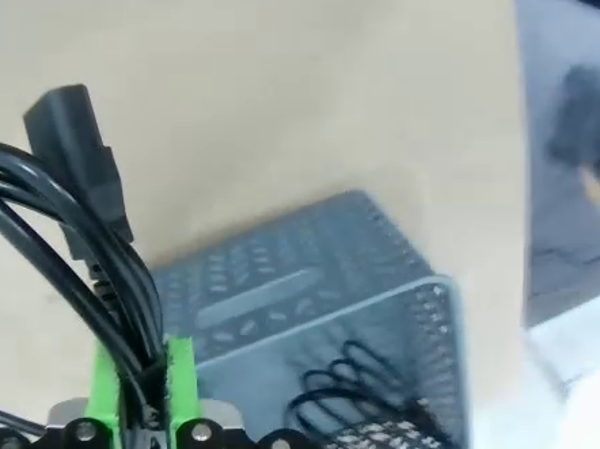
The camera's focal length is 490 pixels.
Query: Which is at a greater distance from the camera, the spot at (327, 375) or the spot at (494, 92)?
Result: The spot at (327, 375).
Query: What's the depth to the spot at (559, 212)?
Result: 1405 millimetres.
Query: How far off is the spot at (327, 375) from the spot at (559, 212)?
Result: 1248 millimetres.
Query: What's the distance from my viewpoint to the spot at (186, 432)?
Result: 95 millimetres.
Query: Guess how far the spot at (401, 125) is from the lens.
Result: 335 millimetres.
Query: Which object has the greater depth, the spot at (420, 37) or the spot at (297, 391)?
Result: The spot at (297, 391).
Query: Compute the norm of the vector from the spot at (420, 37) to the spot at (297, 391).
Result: 340 millimetres.
